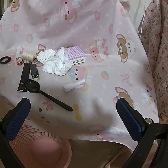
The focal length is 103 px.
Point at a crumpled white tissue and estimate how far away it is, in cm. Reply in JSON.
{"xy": [57, 63], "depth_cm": 23.8}
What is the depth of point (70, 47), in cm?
29.5
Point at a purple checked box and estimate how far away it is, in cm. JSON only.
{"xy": [75, 54], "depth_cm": 26.8}
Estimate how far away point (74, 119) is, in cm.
16.5
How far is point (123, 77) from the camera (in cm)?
25.6
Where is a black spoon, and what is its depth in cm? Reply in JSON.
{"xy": [43, 91], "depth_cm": 19.9}
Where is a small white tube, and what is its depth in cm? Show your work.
Position in the image: (74, 86)
Edge pixels: (63, 89), (84, 79)
Size in pixels = sqrt((84 - 63)**2 + (89 - 79)**2) = 23 px
True size ~ 5.2 cm
Depth = focal length * true size / size in pixels = 103 * 5.2 / 23 = 23.3 cm
